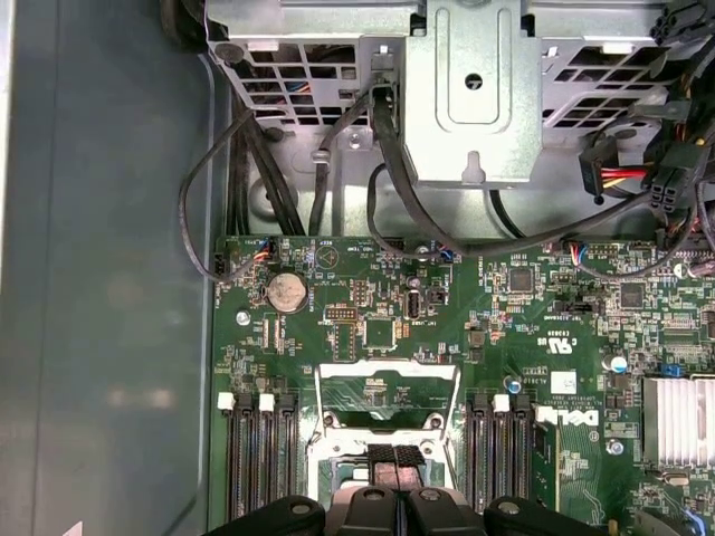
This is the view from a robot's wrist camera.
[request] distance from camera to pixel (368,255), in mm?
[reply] Approximately 235 millimeters.
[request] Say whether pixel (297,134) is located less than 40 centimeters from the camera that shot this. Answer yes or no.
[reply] yes
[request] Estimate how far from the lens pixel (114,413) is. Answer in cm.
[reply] 15 centimeters, roughly.
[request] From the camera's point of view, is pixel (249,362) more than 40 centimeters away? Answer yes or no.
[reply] no
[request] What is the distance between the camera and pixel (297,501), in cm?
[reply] Around 10 centimeters.
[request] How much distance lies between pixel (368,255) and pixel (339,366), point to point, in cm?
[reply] roughly 6 centimeters
